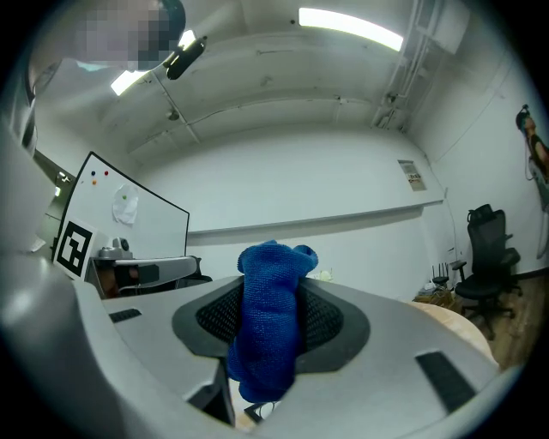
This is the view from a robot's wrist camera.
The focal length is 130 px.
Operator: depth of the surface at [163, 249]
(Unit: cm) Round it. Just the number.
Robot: 96
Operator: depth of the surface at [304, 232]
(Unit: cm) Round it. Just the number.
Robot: 138
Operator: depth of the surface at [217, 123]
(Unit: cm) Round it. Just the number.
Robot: 168
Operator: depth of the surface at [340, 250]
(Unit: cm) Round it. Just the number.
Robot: 127
